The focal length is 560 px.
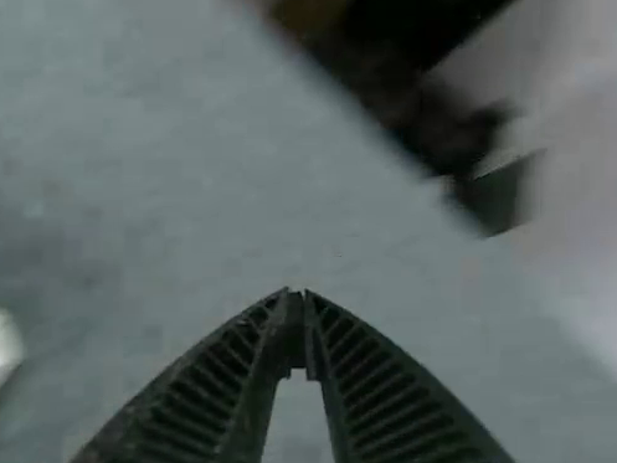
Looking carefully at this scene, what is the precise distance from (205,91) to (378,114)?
1.01 meters

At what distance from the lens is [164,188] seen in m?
0.41

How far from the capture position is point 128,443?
8.9 centimetres

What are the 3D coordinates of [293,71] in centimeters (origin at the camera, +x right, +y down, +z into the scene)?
(-1.4, -14.7, 52.3)

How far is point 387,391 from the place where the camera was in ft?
0.33

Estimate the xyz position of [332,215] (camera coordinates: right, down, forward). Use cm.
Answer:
(2.0, -1.4, 47.9)

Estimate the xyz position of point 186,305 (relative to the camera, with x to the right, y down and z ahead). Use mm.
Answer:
(-82, 50, 381)

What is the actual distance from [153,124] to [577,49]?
116.5 cm

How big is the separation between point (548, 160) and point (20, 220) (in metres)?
1.15

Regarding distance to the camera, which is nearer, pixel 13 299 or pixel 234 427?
pixel 234 427

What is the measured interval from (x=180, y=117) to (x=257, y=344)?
0.35 m

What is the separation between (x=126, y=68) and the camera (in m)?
0.43

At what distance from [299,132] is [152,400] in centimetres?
41.7

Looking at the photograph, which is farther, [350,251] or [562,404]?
[562,404]

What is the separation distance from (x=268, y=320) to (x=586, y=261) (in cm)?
98.4

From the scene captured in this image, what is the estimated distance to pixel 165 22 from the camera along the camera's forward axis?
1.535 feet

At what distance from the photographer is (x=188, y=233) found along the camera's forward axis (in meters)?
0.40

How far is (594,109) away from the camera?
1204mm

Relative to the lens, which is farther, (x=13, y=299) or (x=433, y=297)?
(x=433, y=297)

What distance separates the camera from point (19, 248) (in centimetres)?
34.0

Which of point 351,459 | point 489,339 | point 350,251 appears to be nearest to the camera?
point 351,459

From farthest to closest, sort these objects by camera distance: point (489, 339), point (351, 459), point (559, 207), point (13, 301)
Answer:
point (559, 207)
point (489, 339)
point (13, 301)
point (351, 459)

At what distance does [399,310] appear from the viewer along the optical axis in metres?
0.48
